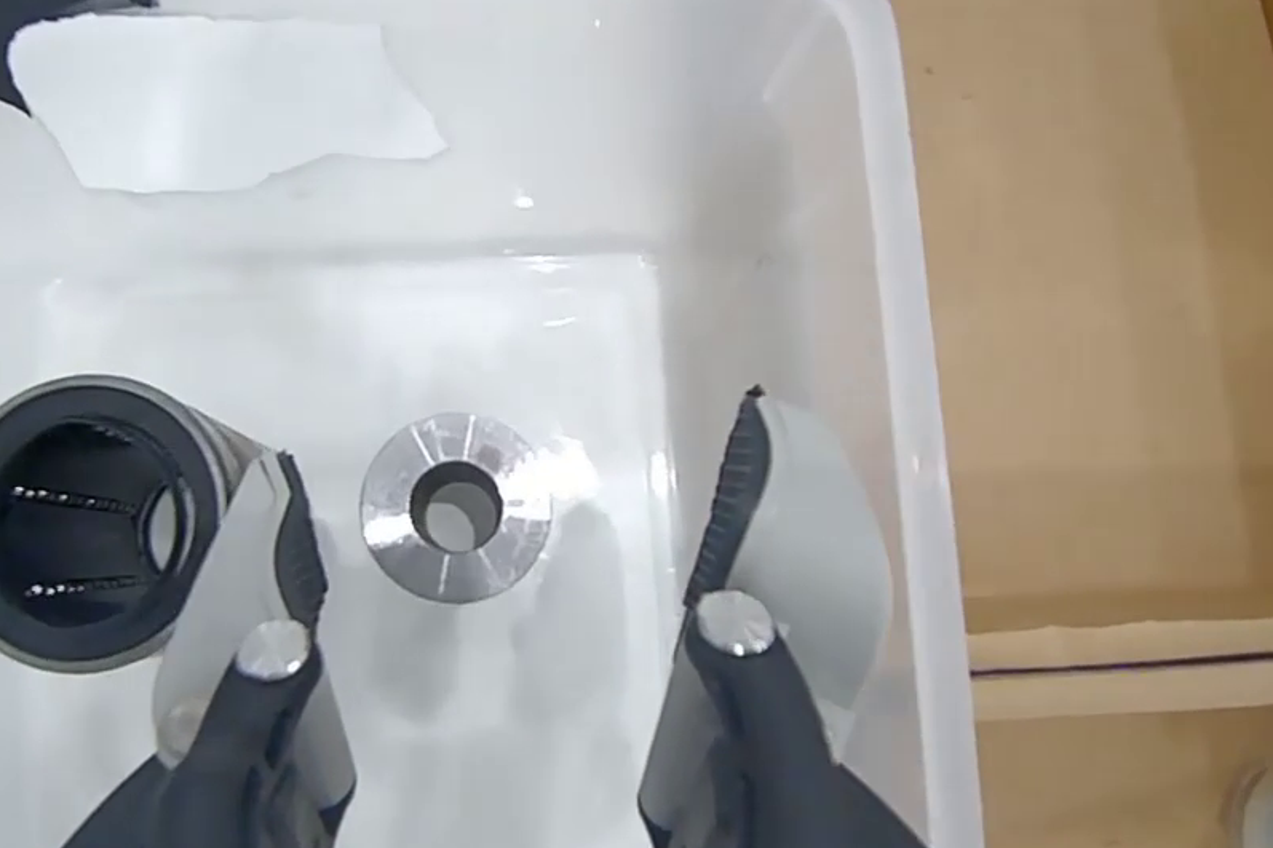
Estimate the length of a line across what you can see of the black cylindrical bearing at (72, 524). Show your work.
Real size ~ 5.1 cm
Opposite edges: (6, 656), (143, 385)
Size in the image = sqrt((143 - 6)**2 + (656 - 385)**2) = 304 px
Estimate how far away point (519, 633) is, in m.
0.201
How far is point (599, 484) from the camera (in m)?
0.206
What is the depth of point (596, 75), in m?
0.142
